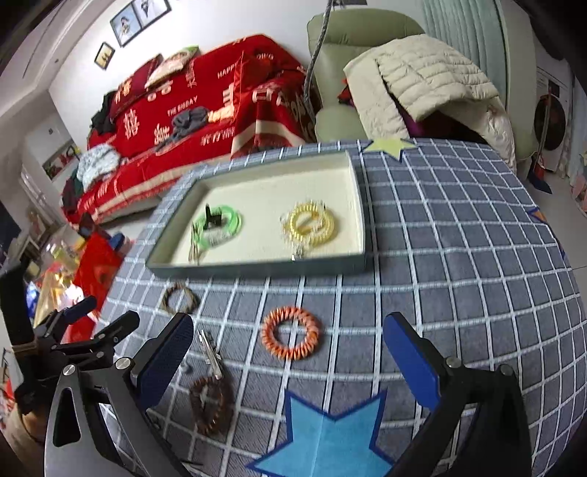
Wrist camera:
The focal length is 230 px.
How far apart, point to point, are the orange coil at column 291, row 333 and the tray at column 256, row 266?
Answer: 7.6cm
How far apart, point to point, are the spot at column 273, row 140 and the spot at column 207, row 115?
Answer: 71.6cm
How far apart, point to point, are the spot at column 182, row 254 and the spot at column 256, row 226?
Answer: 12.3cm
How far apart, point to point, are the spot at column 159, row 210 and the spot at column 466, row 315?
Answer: 55.1cm
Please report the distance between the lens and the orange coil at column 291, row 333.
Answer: 20.3cm
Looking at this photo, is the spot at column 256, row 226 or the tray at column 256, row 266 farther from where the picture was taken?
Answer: the spot at column 256, row 226
